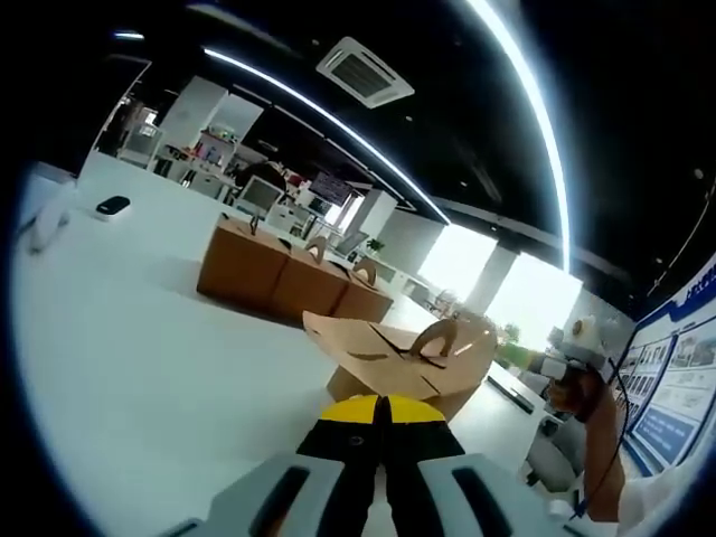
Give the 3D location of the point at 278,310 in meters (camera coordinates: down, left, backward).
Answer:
(0.028, 0.128, -0.290)

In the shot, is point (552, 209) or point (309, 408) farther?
point (552, 209)

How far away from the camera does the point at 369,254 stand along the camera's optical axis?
4489 millimetres

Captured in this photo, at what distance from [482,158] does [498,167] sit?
252 mm

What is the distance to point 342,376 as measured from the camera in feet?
0.67

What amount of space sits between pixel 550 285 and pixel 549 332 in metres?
0.97

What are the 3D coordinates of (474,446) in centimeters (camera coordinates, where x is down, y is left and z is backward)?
(19.8, -12.4, -22.8)

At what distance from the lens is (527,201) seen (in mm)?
2951

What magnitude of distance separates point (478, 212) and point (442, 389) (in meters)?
4.88

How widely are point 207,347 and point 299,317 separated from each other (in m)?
0.16

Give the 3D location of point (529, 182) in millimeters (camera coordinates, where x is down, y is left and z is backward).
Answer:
(-1451, -2111, -2500)

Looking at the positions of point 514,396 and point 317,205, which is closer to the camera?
point 514,396

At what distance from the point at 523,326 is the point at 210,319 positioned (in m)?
4.70

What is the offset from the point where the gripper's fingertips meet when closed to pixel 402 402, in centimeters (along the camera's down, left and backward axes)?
(0.2, -1.5, 2.5)

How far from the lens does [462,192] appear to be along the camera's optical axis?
13.173 ft

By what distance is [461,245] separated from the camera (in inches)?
197.02

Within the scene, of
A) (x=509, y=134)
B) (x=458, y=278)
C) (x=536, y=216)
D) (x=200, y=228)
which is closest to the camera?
(x=200, y=228)

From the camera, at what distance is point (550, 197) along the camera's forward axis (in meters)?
2.44

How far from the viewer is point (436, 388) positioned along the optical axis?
5.95 inches

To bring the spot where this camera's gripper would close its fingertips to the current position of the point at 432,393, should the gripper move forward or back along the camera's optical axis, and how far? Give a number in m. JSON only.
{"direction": "forward", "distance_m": 0.020}

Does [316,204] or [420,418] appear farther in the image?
[316,204]

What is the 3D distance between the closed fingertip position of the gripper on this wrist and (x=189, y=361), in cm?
13.9

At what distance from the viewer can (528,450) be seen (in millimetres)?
261

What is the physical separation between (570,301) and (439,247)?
3.15m

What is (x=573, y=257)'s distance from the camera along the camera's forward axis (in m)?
2.96

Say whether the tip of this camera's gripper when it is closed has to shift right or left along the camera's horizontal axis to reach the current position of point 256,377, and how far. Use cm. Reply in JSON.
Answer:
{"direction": "left", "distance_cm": 9.7}

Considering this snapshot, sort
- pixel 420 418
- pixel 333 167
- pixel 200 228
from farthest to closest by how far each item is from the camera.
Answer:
pixel 333 167
pixel 200 228
pixel 420 418
